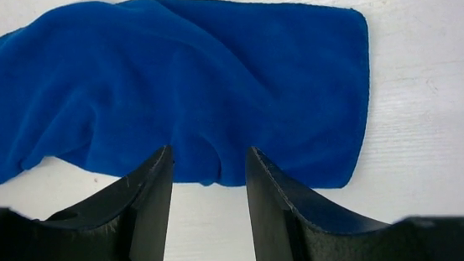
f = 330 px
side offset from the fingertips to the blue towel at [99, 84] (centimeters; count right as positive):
-10.3
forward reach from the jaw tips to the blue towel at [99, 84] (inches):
5.3
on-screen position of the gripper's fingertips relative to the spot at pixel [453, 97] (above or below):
below
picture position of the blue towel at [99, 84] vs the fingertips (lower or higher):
higher
